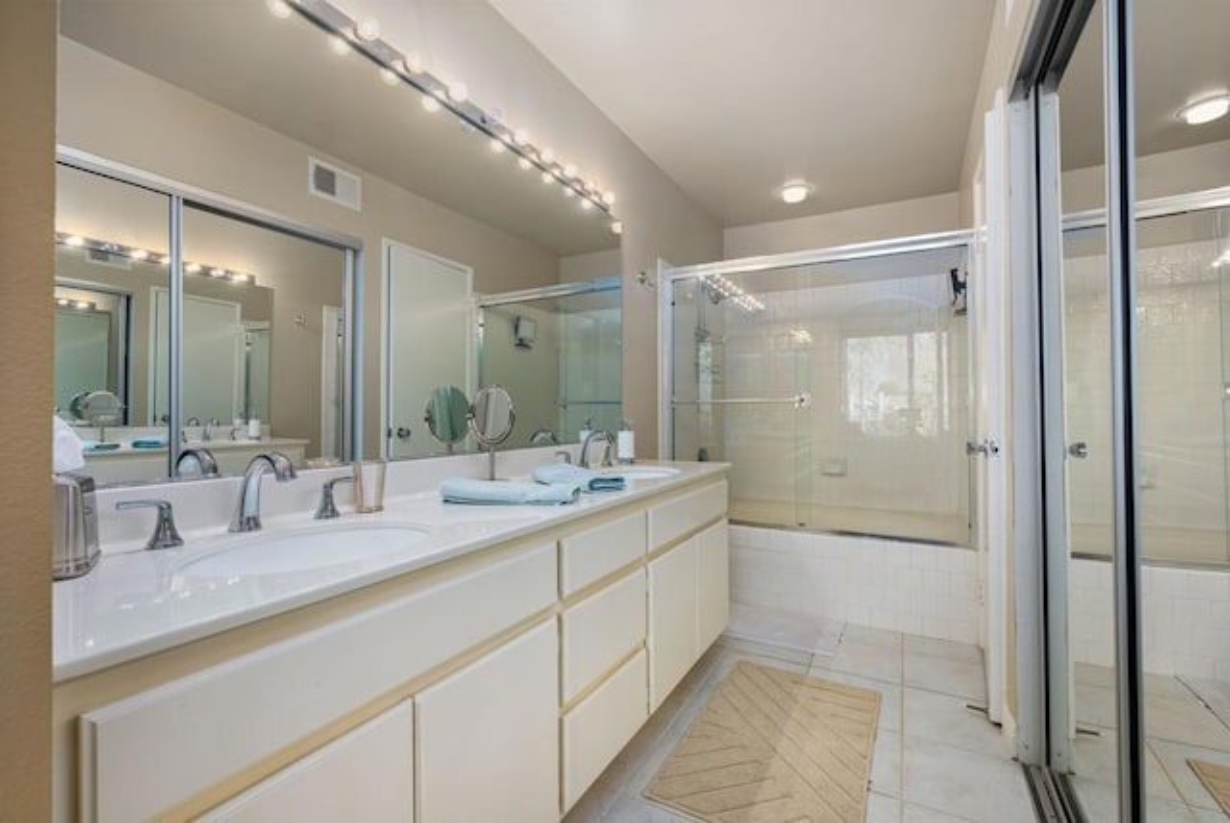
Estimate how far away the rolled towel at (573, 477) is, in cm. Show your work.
Edges: (532, 471), (626, 485)
Actual span ≈ 30.2 cm
Span in the image = √((626 - 532)² + (485 - 471)²) = 95 px
Focal length ≈ 550 px
Distance from the camera = focal length · actual span / span in the image = 550 · 30.2 / 95 = 174.8 cm
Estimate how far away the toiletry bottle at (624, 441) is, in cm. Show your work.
Edges: (626, 421), (625, 463)
Actual span ≈ 19.3 cm
Span in the image = √((626 - 625)² + (463 - 421)²) = 42 px
Distance from the camera = focal length · actual span / span in the image = 550 · 19.3 / 42 = 252.7 cm
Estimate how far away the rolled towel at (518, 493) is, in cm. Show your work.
Edges: (439, 491), (579, 495)
Actual span ≈ 35.6 cm
Span in the image = √((579 - 439)² + (495 - 491)²) = 140 px
Distance from the camera = focal length · actual span / span in the image = 550 · 35.6 / 140 = 139.9 cm
